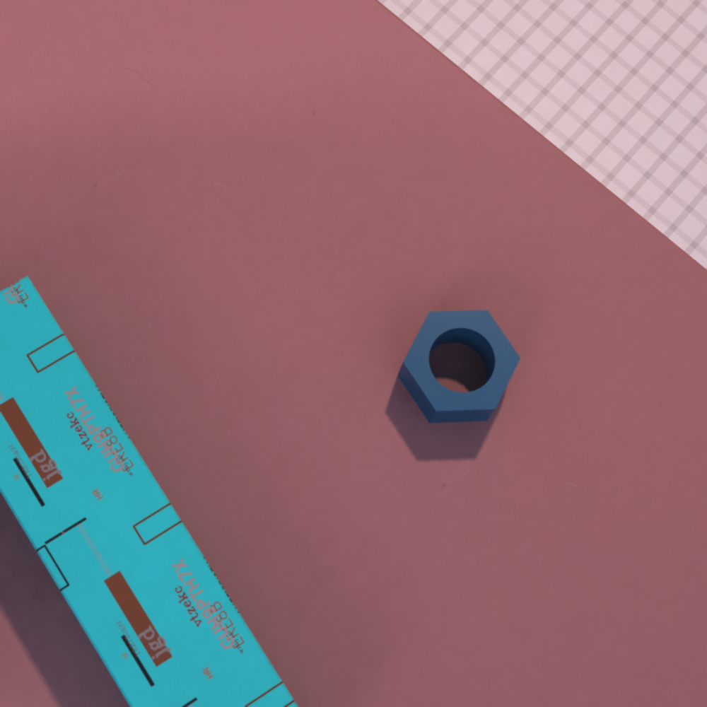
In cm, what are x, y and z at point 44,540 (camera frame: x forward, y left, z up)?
(50.2, 10.6, -6.4)

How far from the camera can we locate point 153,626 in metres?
0.498

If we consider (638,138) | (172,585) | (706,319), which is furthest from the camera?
(638,138)

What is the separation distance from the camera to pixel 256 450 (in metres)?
0.551

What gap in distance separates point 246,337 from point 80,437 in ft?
0.269

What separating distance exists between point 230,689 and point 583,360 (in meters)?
0.188

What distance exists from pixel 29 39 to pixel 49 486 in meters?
0.192

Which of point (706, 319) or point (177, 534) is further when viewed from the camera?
point (706, 319)

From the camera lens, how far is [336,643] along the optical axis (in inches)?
21.03

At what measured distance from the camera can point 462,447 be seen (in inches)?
21.94

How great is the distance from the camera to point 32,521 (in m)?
0.504

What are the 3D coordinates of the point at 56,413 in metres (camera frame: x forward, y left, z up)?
(0.514, 0.104, -0.021)

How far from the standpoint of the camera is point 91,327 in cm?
55.9

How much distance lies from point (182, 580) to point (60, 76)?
215 millimetres

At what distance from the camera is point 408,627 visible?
1.764ft

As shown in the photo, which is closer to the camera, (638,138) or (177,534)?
(177,534)

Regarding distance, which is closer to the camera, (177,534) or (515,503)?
(177,534)

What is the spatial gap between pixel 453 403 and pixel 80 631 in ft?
0.522

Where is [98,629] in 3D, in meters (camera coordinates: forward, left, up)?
(0.496, 0.087, -0.094)

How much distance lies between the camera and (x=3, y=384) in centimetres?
51.6

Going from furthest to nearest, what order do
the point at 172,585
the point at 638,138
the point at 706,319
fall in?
1. the point at 638,138
2. the point at 706,319
3. the point at 172,585

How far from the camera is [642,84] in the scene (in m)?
1.660

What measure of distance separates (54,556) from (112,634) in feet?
0.110
